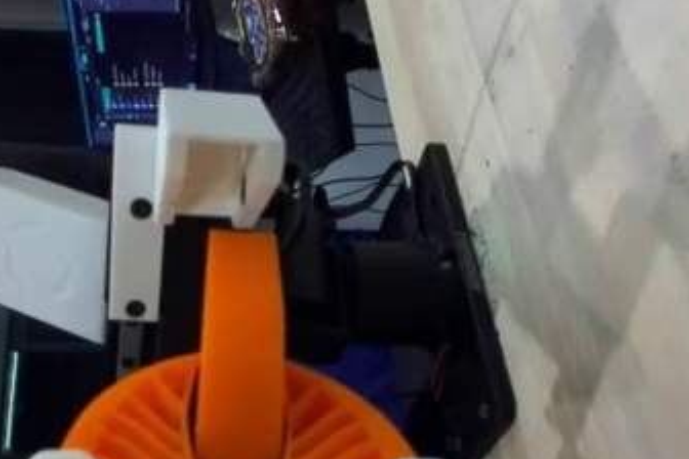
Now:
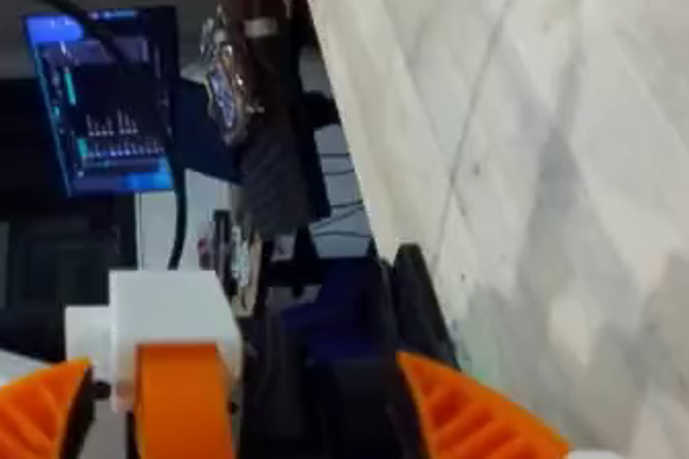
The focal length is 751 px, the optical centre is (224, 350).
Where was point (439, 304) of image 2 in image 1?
[461, 197]
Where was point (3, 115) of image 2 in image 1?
[28, 66]
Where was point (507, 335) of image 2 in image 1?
[529, 209]
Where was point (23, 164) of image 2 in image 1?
[46, 117]
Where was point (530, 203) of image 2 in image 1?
[562, 73]
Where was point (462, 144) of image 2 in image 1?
[498, 32]
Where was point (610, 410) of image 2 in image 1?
[625, 255]
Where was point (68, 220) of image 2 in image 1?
hidden
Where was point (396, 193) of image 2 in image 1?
[427, 100]
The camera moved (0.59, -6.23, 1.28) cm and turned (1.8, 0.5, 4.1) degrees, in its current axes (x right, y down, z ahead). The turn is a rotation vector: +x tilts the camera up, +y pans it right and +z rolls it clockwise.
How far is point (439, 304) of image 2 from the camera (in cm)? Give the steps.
Match in image 1: (461, 197)
Lens distortion: small
With the camera's turn undone = (461, 197) rotated by (-1.8, -0.5, -4.1) degrees = (442, 206)
Parallax in y = 206 − 304 = -98 px
Pixels from centre = 206 − 350 = -144 px
Depth = (focal length × move down − pixels from centre × move ahead) / parallax = (751 × (-6.23) − (-144) × 1.28) / (-98) = (-4678.73 − (-184.32)) / (-98) = -4494.41 / (-98) = 45.9 cm
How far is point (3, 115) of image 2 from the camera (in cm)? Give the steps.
Match in image 1: (28, 66)
Lens distortion: small
With the camera's turn undone = (28, 66) rotated by (-1.8, -0.5, -4.1) degrees = (4, 107)
Parallax in y = 107 − 115 = -8 px, too small to triangulate
Depth by eye ≈ 463.0 cm
